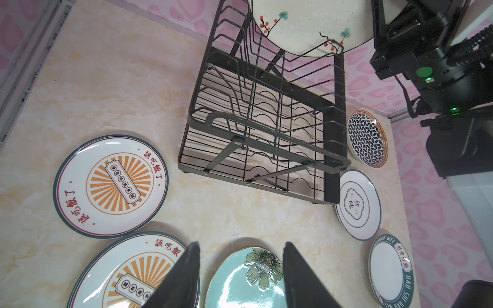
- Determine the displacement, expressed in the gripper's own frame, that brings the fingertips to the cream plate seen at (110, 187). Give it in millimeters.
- Using the gripper's own axes, the move from the fingertips to the cream plate seen at (110, 187) is 247 millimeters to the left, 114 millimeters down and 203 millimeters forward.
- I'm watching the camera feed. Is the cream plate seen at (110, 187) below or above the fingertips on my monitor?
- The cream plate seen at (110, 187) appears above the fingertips in the image.
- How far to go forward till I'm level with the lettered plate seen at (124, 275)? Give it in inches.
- The lettered plate seen at (124, 275) is 4.8 inches ahead.
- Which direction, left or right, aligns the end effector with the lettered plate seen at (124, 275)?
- Hmm, left.
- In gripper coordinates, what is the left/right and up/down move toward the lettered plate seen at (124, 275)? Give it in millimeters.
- To line the gripper up with the lettered plate seen at (124, 275) in its own frame, it should move 209 millimeters to the left and 235 millimeters down.
